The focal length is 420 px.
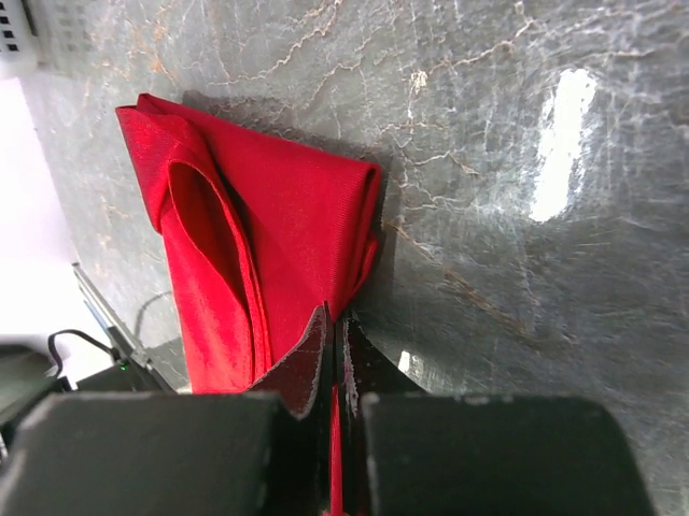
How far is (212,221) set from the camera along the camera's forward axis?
189mm

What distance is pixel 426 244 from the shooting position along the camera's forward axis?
11.5 centimetres

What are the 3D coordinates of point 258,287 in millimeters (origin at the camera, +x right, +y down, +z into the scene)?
(-36, 12, 182)

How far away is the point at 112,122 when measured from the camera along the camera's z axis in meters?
0.292

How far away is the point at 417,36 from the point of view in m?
0.097

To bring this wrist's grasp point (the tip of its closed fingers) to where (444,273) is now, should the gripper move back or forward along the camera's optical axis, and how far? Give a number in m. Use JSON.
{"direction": "back", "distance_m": 0.035}

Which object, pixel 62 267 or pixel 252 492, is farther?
pixel 62 267

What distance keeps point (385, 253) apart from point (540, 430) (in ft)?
0.317

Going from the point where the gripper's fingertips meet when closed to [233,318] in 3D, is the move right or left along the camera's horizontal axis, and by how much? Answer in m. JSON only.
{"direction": "left", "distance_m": 0.053}

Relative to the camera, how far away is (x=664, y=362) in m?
0.080

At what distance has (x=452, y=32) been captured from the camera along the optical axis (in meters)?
0.091

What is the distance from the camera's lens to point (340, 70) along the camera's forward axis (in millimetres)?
118

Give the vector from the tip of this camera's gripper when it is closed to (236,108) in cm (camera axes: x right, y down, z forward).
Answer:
(-4.0, -8.0, 1.7)

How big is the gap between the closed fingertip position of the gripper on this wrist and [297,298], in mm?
21

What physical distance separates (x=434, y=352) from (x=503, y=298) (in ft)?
0.105

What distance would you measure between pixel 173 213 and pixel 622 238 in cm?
19.3

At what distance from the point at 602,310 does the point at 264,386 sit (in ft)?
0.230

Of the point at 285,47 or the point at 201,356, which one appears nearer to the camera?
the point at 285,47

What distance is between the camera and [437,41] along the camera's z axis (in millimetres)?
94

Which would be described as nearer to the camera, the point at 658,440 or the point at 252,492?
the point at 252,492

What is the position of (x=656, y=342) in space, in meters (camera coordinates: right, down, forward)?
(0.060, 0.016, 0.080)

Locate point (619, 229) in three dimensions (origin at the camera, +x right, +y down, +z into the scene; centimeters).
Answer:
(5.2, -0.6, 7.9)

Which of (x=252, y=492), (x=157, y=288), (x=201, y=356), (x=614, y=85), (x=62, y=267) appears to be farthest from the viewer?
(x=62, y=267)

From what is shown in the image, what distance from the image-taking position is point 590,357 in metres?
0.091

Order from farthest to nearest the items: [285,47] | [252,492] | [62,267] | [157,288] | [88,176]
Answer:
1. [62,267]
2. [88,176]
3. [157,288]
4. [285,47]
5. [252,492]

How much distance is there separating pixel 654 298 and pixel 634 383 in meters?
0.020

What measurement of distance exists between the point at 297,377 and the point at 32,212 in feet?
2.451
